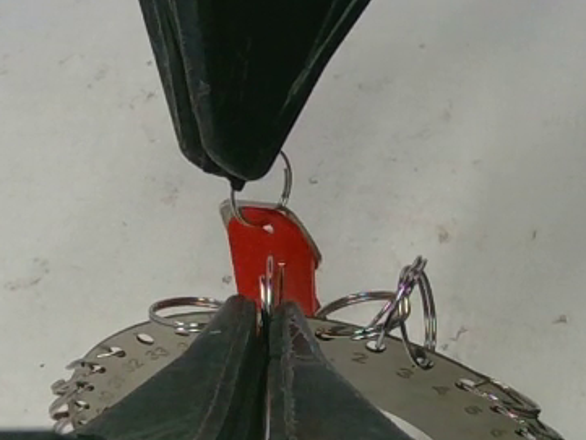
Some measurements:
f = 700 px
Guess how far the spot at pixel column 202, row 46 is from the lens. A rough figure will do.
12 cm

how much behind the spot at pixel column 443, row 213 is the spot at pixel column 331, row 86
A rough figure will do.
9 cm

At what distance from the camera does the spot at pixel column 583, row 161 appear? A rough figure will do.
37 cm

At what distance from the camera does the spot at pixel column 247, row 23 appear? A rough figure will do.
13 cm

